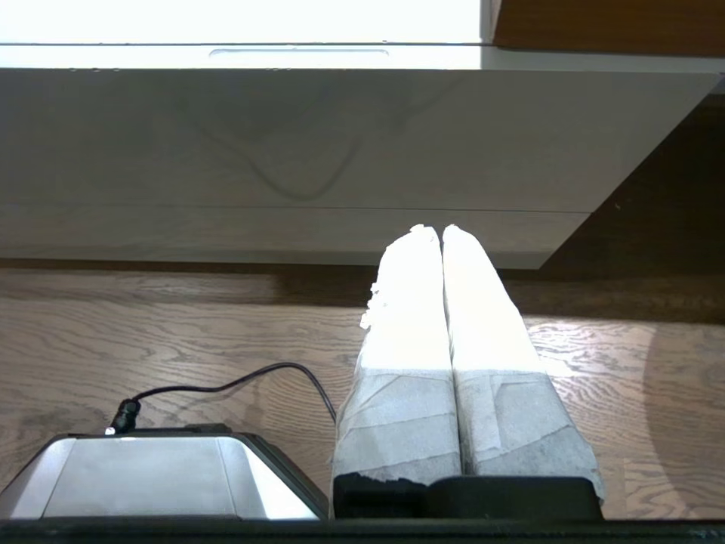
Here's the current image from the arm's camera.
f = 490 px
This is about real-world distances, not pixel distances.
Query: For the log: distance between the spot at pixel (701, 323) and the spot at pixel (81, 127)?
Result: 96 cm
Query: distance from camera to the spot at pixel (81, 127)?
Result: 43 cm
Query: Which of the spot at pixel (586, 165) or the spot at pixel (674, 174) is the shorter distance from the camera?
Result: the spot at pixel (586, 165)
